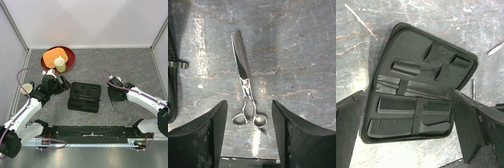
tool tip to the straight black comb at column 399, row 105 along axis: 0.058m
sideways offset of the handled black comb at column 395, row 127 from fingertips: 0.024m to the left
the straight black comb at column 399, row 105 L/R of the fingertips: left
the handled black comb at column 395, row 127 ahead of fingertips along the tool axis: 0.025m
